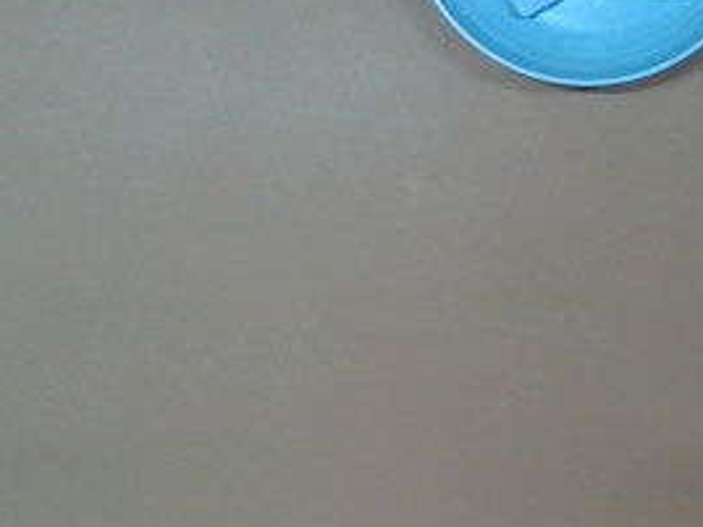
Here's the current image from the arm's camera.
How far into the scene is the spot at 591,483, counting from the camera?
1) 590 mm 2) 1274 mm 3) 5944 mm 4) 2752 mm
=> 1
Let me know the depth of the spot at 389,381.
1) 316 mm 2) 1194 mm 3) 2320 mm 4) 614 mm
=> 4
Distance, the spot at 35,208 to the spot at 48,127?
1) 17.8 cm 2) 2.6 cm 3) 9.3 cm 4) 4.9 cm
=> 4
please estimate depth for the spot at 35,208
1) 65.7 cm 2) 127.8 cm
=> 1
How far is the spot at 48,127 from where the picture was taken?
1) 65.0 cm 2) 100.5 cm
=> 1
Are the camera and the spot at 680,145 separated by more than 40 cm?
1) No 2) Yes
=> 2
